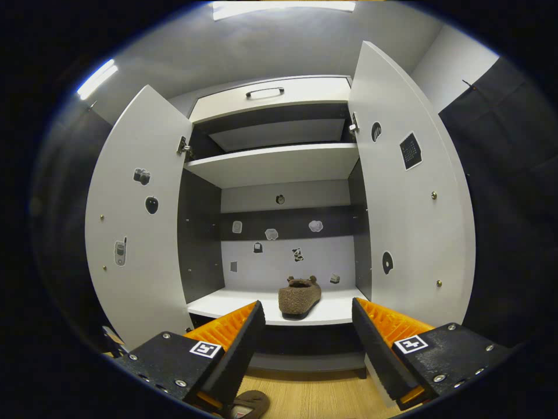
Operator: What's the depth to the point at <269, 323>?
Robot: 350 mm
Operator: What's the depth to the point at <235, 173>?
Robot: 582 mm
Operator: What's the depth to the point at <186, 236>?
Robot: 486 mm
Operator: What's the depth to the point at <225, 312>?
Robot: 391 mm
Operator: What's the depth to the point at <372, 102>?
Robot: 246 mm
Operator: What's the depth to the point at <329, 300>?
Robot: 459 mm
